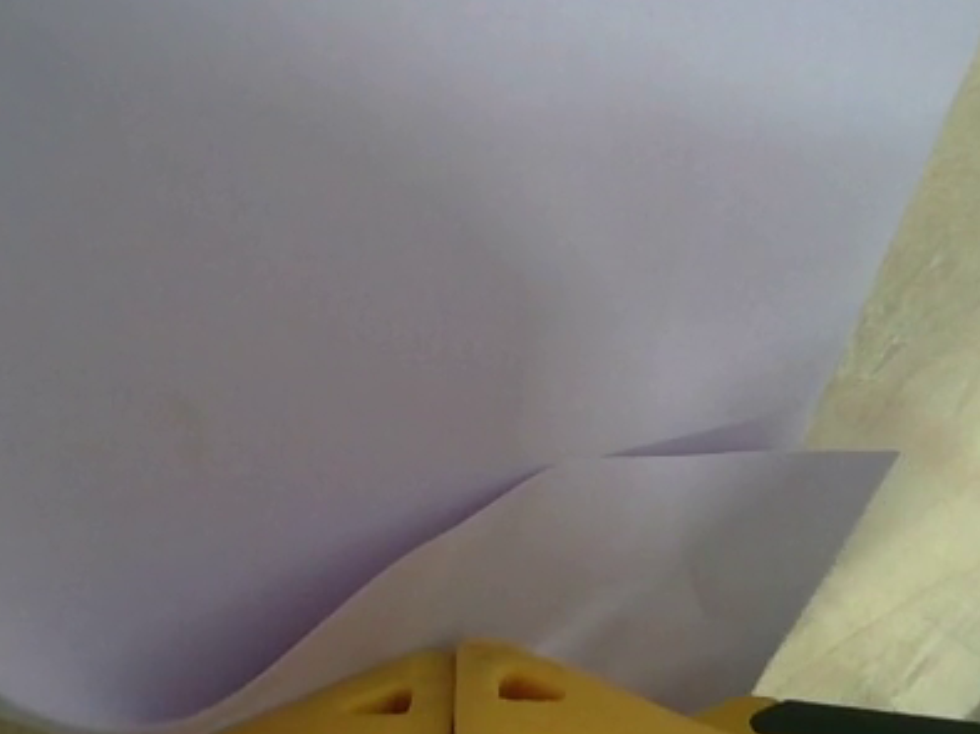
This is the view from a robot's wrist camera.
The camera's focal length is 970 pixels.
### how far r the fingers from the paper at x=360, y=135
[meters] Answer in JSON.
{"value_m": 0.058}

